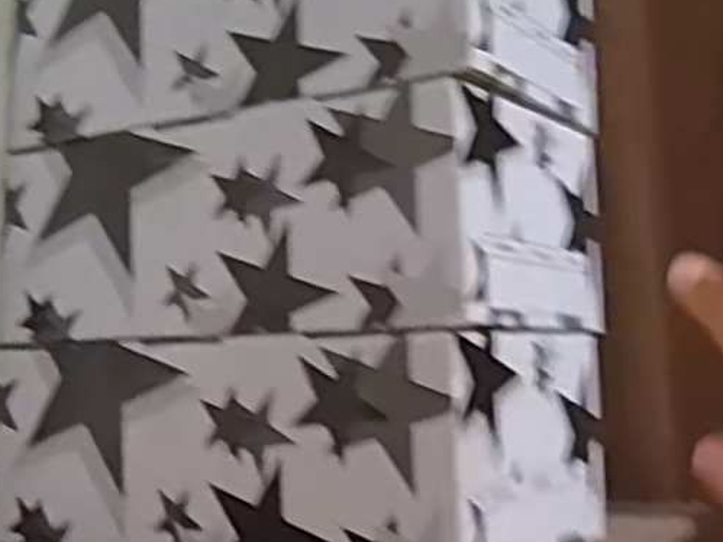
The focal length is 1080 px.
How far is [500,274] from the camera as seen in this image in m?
0.444

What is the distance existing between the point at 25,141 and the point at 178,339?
15.7 centimetres

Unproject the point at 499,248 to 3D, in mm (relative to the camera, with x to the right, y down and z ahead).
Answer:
(57, -9, 446)

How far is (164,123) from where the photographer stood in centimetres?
50.4

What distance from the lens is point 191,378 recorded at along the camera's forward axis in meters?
0.484

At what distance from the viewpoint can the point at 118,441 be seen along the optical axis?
0.506 m

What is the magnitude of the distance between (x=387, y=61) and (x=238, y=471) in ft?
0.612

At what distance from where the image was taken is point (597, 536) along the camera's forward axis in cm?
51.3

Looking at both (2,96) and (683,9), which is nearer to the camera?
(2,96)

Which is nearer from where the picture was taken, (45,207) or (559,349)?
(559,349)

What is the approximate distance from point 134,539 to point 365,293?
16.7 centimetres

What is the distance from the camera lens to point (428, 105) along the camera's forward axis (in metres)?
0.429

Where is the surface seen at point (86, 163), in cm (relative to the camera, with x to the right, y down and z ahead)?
(-13.8, -5.4, 53.7)

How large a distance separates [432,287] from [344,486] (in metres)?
0.089

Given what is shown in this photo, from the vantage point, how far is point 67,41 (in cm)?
54.7

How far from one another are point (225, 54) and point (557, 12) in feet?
0.516

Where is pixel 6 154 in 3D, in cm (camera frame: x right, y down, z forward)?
(-18.8, -6.2, 56.5)

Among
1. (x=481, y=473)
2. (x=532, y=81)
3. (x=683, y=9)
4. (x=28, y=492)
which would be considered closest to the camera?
(x=481, y=473)

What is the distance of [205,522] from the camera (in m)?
0.475

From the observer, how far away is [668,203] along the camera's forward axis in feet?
2.110

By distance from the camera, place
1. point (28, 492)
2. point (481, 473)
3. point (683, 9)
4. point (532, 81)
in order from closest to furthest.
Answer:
point (481, 473), point (532, 81), point (28, 492), point (683, 9)

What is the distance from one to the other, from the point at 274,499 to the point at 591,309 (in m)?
0.179
